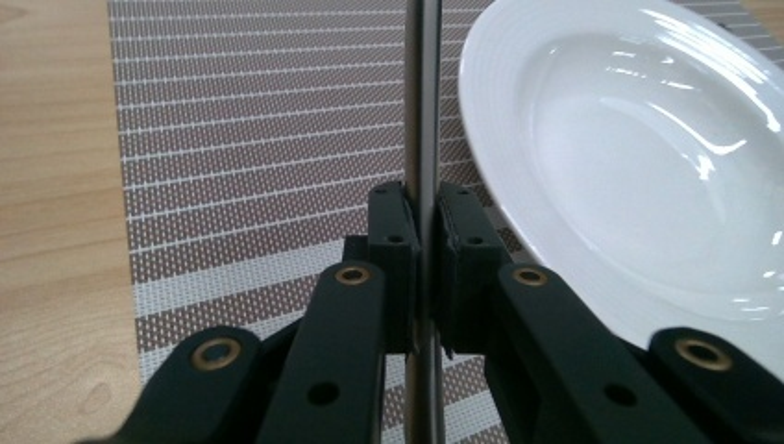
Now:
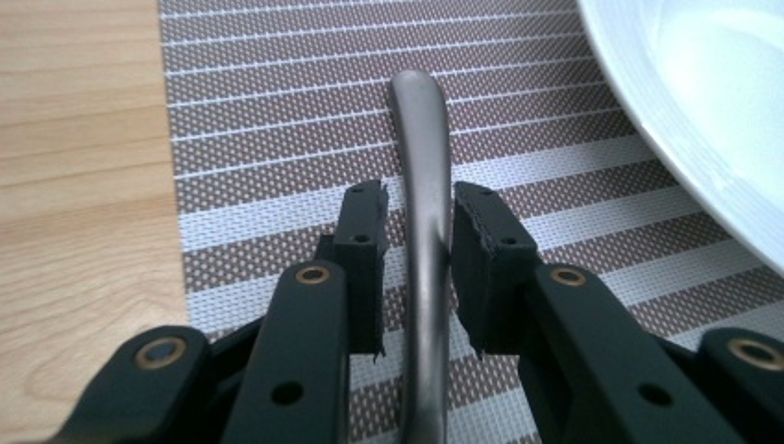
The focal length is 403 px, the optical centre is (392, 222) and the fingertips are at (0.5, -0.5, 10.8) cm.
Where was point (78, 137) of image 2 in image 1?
[41, 219]
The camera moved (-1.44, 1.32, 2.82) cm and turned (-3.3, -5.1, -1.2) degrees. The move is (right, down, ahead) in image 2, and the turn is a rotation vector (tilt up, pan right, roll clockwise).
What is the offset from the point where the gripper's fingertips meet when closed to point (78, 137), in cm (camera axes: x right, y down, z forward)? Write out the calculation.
Same point in image 1: (41, 219)
Lens distortion: small
With the camera's turn undone = (41, 219) rotated by (3.3, 5.1, 1.2) degrees = (99, 190)
Disparity in y = 190 - 137 = 53 px
Pixels from centre = 190 - 222 = -32 px
Depth = (focal length · move down - pixels from centre · move ahead) / disparity = (403 · 1.32 - (-32) · 2.82) / 53 = (531.96 - (-90.24)) / 53 = 622.2 / 53 = 11.7 cm
Right of the camera = (x - centre x) · depth / focal length = (78 - 392) · 11.7 / 403 = -9.1 cm
Down from the camera = (y - centre y) · depth / focal length = (137 - 222) · 11.7 / 403 = -2.5 cm
Offset = (right, down, depth) - fingertips = (-9.1, -2.5, 11.7) - (0.5, -0.5, 10.8) = (-9.6, -2.0, 0.9) cm
Between the fingers? no
